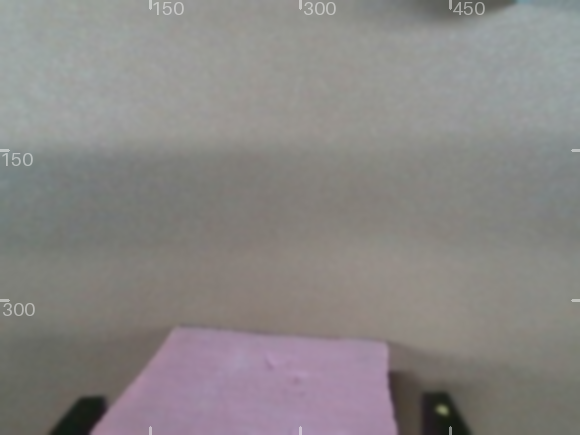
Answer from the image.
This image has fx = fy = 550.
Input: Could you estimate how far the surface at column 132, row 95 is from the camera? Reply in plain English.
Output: The image puts the surface at column 132, row 95 at a depth of 6.2 inches.
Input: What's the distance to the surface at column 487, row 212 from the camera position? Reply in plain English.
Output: From the lens, the surface at column 487, row 212 is about 6.0 inches away.
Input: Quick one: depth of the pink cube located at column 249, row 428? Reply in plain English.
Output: From the look of it, the pink cube located at column 249, row 428 is 4.4 inches from the camera.
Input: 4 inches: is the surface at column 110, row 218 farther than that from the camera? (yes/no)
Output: Yes.
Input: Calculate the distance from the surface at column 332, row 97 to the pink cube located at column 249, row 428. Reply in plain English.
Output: Going straight from the surface at column 332, row 97 to the pink cube located at column 249, row 428 covers 3.4 inches.
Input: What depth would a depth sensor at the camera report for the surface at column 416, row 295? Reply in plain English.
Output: The estimated depth of the surface at column 416, row 295 from the camera is 6.2 inches.
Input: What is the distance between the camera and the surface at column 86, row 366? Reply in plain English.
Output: Along the camera's viewing axis, the surface at column 86, row 366 is 6.8 inches out.
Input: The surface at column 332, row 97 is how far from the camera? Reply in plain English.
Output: The distance from the camera to the surface at column 332, row 97 is 5.9 inches.
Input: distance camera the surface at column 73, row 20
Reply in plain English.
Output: The image puts the surface at column 73, row 20 at a depth of 6.1 inches.
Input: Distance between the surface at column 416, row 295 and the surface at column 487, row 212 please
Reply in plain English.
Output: distance from the surface at column 416, row 295 to the surface at column 487, row 212 is roughly 1.2 inches
